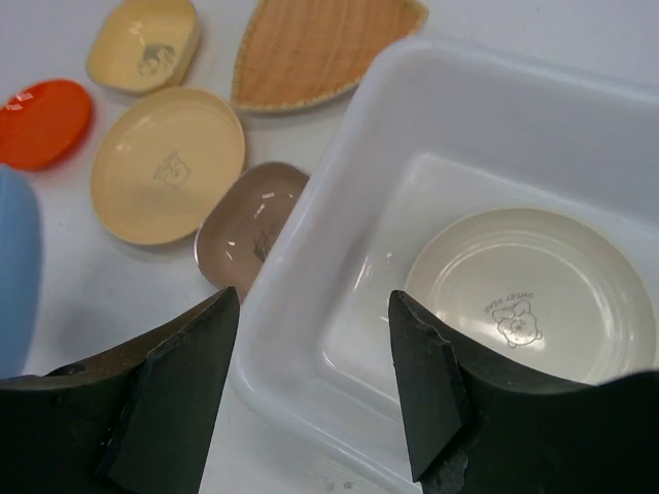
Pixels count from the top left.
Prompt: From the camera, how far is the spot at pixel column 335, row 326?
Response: The depth is 393 mm.

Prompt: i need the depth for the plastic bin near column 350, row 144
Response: It's roughly 308 mm from the lens.

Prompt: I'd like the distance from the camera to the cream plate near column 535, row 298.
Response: Approximately 357 mm.

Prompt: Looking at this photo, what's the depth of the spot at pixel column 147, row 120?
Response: The spot at pixel column 147, row 120 sits about 516 mm away.

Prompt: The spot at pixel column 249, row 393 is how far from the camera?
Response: Estimated at 271 mm.

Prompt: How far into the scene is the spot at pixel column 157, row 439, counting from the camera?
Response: Roughly 82 mm.

